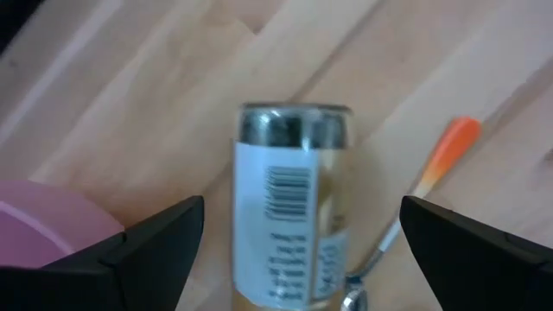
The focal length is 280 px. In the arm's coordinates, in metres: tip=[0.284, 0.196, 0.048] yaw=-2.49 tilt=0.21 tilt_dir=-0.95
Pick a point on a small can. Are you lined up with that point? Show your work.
Small can: at (293, 214)
Where the gripper would land: (304, 205)
Offset right in the image: about -0.005 m
Offset up in the image: about -0.003 m
Image right, in the arm's axes = (cos(yaw), sin(yaw)) = (cos(-2.49), sin(-2.49)) = (-0.795, -0.606)
Image up, in the arm's axes = (-sin(yaw), cos(yaw)) = (0.606, -0.795)
Move = offset right * image right + offset up * image up = -0.005 * (-0.795, -0.606) + (-0.003) * (0.606, -0.795) = (0.002, 0.005) m
Goal = tip + move = (0.284, 0.196) + (0.002, 0.005) = (0.286, 0.201) m
Length of the move = sqrt(0.002^2 + 0.005^2) = 0.005 m
Lined up (within 0.02 m)? 0.005 < 0.02, so yes
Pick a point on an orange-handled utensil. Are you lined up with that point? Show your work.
Orange-handled utensil: at (436, 171)
Where the gripper would land: (304, 205)
Offset right in the image: about 0.084 m
Offset up in the image: about 0.004 m
Image right, in the arm's axes = (cos(yaw), sin(yaw)) = (cos(-2.49), sin(-2.49)) = (-0.795, -0.606)
Image up, in the arm's axes = (-sin(yaw), cos(yaw)) = (0.606, -0.795)
Move = offset right * image right + offset up * image up = 0.084 * (-0.795, -0.606) + 0.004 * (0.606, -0.795) = (-0.064, -0.054) m
Goal = tip + move = (0.284, 0.196) + (-0.064, -0.054) = (0.220, 0.142) m
Length of the move = sqrt((-0.064)^2 + (-0.054)^2) = 0.084 m
Lined up (within 0.02 m)? 0.084 >= 0.02, so no
